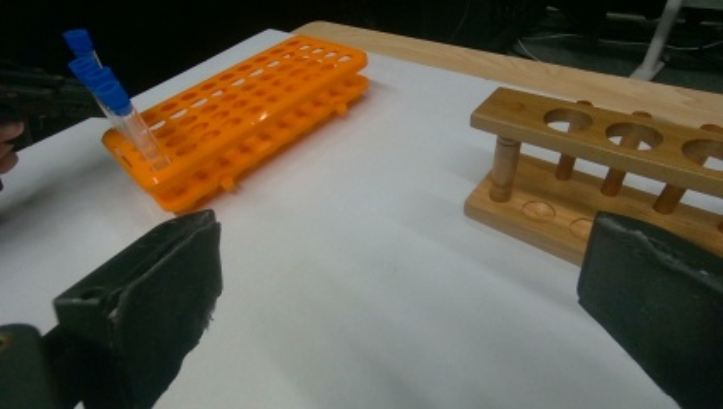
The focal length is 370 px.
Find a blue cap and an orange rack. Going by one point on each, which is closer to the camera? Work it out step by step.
Blue cap: pixel (111, 94), depth ≈ 24.0 cm
Orange rack: pixel (222, 125), depth ≈ 32.1 cm
Depths: 24.0 < 32.1
Closer: blue cap
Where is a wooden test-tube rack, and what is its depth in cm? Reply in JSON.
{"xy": [537, 200], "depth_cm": 24.6}
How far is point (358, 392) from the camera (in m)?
0.194
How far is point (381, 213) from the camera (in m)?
0.282
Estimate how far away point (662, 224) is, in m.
0.218
